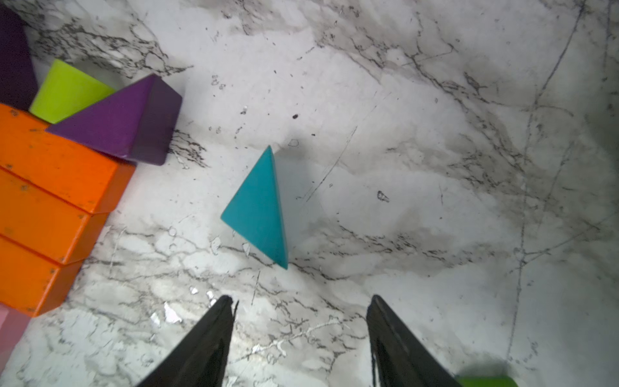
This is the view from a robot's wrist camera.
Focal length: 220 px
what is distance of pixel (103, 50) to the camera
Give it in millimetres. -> 132 millimetres
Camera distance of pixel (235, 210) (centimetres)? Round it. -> 10 centimetres
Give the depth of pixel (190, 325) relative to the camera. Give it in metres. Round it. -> 0.13 metres
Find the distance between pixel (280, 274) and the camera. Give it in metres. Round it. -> 0.13 metres
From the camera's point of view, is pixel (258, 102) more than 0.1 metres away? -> yes
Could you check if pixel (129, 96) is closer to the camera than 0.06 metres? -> no
